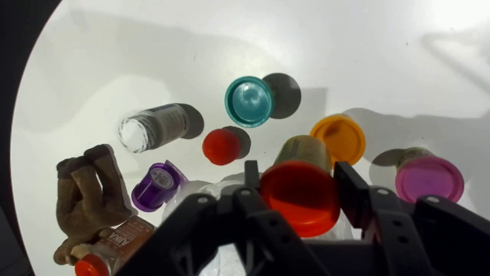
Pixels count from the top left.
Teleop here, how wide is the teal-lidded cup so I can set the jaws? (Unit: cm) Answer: The teal-lidded cup: about 5 cm.
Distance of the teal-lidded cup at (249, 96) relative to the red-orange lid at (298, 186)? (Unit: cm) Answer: Around 15 cm, point to point.
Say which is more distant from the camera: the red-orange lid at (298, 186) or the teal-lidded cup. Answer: The teal-lidded cup is the farther one.
